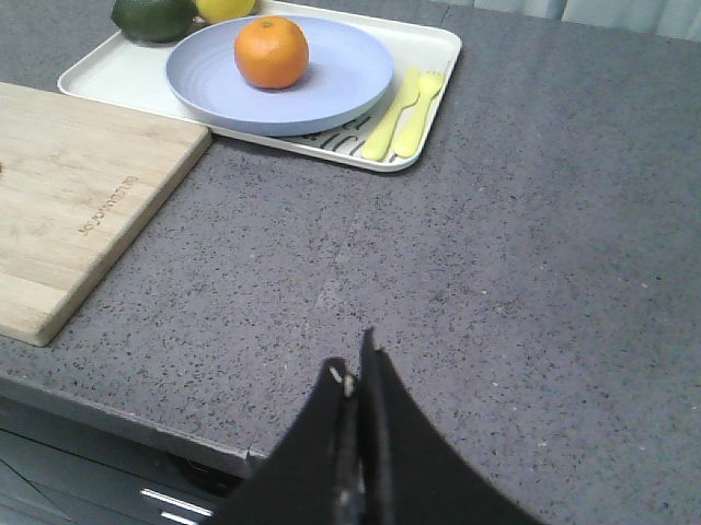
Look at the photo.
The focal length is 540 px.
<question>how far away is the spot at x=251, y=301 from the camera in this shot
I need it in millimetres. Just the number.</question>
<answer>385</answer>
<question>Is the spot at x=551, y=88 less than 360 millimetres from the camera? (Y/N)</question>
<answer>N</answer>
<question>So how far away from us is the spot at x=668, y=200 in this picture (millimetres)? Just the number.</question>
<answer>462</answer>
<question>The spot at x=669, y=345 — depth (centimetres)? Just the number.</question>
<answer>36.5</answer>
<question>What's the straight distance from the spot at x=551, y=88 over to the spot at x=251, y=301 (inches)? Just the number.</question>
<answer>15.9</answer>
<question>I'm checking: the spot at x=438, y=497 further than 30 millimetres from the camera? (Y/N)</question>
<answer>Y</answer>
